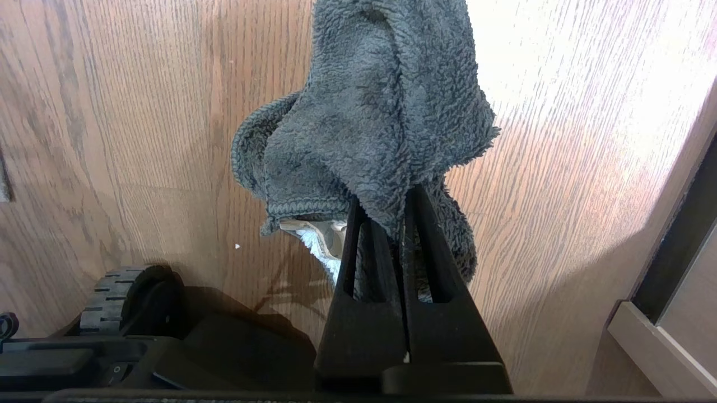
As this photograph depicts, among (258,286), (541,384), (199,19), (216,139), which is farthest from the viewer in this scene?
(541,384)

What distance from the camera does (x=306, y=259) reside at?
1.752 ft

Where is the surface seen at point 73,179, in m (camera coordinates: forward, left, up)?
(0.492, 0.387, 0.025)

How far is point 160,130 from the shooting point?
46.3 cm

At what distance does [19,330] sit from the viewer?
0.606 meters

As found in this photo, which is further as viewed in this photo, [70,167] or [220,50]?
[70,167]

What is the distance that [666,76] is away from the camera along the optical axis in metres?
0.429

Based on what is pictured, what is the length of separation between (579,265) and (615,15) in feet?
1.109

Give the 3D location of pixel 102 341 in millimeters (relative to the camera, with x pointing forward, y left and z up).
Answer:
(376, 267, -151)

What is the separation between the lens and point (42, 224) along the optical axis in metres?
0.521

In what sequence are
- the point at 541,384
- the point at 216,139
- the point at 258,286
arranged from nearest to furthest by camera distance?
the point at 216,139, the point at 258,286, the point at 541,384

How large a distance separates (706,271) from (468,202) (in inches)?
11.64

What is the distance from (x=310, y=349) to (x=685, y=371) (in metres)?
0.516

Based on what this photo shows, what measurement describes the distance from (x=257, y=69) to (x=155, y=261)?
330 mm

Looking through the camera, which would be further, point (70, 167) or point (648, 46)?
point (70, 167)

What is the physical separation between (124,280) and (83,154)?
17.7 cm

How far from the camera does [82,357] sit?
35.3 cm

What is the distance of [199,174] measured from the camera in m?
0.486

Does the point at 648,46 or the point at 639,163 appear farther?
the point at 639,163

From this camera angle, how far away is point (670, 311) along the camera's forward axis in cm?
47.7

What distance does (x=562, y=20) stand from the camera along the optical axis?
40.7 cm

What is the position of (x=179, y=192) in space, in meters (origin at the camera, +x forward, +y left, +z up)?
(0.497, 0.243, 0.009)

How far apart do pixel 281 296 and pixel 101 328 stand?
0.231 m
